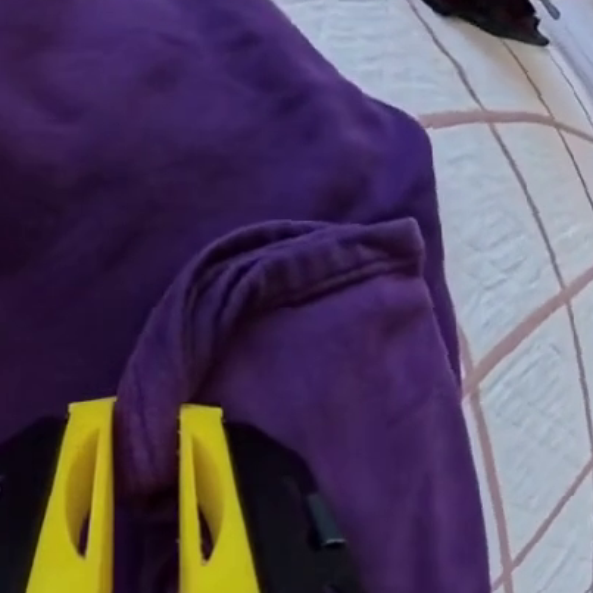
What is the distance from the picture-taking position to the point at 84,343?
0.160 meters

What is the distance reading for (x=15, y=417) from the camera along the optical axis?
140 millimetres

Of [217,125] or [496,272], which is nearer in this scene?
[217,125]

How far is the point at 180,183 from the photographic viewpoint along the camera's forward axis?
20.3 cm

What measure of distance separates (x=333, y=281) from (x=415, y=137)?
142mm

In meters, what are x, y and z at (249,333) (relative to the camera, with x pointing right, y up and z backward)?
(-0.020, -0.016, -0.183)

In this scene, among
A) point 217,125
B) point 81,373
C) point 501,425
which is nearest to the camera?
point 81,373

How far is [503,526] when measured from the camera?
0.311 m

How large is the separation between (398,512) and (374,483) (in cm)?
2.4

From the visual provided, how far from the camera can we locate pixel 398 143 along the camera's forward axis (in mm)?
277

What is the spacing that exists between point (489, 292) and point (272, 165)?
21.0 cm

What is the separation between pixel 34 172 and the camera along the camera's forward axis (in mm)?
166

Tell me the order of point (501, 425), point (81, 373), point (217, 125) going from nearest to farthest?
point (81, 373) < point (217, 125) < point (501, 425)

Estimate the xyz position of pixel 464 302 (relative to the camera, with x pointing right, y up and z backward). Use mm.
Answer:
(128, 3, -323)

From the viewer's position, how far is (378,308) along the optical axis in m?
0.210

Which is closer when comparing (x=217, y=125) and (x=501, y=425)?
(x=217, y=125)

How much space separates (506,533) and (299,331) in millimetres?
285

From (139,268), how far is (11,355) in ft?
0.226

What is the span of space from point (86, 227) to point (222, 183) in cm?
7.3

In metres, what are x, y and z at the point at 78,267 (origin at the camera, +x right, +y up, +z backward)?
(-0.092, 0.018, -0.168)

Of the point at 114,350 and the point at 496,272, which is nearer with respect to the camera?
the point at 114,350

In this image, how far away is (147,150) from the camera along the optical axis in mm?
198

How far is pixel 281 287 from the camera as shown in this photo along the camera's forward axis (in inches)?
7.54
